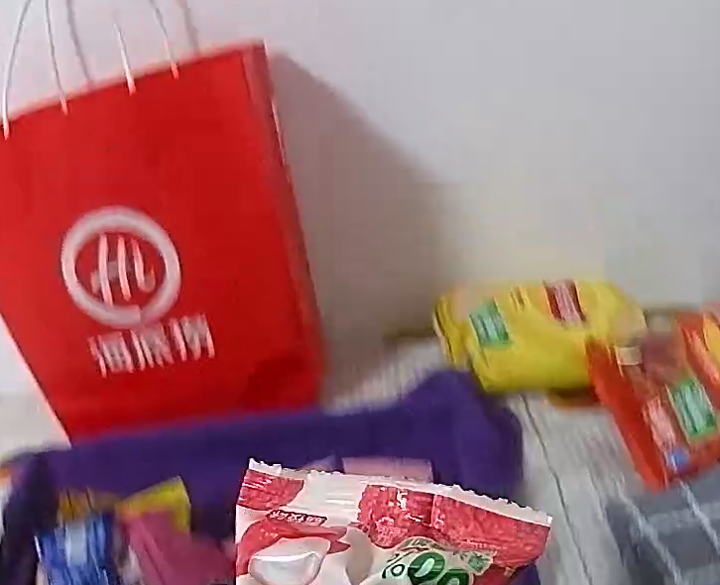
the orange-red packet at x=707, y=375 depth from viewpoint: 36.6 cm
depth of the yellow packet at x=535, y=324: 45.4 cm
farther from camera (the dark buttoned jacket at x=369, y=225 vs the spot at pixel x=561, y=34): Not visible
